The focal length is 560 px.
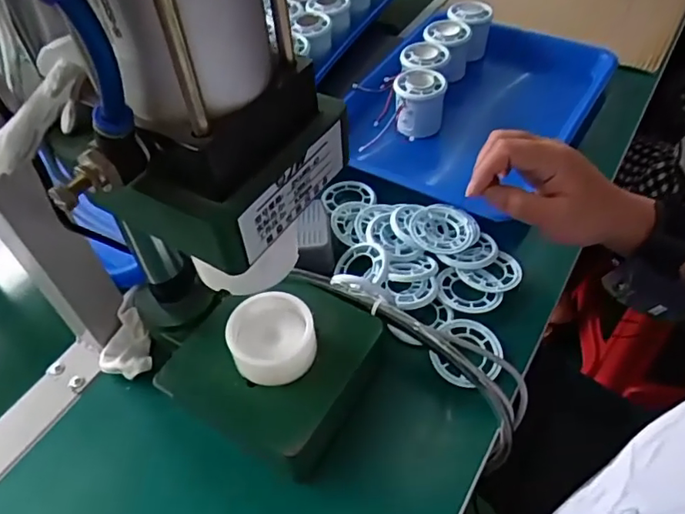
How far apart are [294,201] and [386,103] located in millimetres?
460

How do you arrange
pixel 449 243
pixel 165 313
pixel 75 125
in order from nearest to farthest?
pixel 75 125, pixel 165 313, pixel 449 243

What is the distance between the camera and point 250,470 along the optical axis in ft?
1.444

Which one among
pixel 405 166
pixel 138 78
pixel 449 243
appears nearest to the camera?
pixel 138 78

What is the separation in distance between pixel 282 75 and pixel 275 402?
23.6cm

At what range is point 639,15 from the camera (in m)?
0.954

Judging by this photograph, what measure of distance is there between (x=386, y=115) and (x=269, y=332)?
1.208 feet

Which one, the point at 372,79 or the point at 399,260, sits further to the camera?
the point at 372,79

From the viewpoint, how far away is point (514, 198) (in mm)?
409

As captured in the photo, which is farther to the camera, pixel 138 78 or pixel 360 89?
pixel 360 89

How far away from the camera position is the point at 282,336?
1.332 ft

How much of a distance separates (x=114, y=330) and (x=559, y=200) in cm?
36.4

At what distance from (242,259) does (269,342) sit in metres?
0.174

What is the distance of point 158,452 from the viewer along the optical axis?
1.397 ft

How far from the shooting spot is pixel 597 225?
16.50 inches

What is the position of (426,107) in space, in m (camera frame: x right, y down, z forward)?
(0.092, -0.165, 0.617)

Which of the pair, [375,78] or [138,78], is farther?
[375,78]

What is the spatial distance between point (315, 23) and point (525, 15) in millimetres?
439

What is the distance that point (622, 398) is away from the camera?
1.127 m

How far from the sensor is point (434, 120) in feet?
2.089

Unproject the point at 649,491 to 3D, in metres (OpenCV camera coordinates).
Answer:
(0.155, 0.118, 0.282)

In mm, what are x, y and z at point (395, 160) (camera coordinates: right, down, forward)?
(62, -111, 643)

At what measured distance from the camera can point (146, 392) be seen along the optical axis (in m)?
0.448
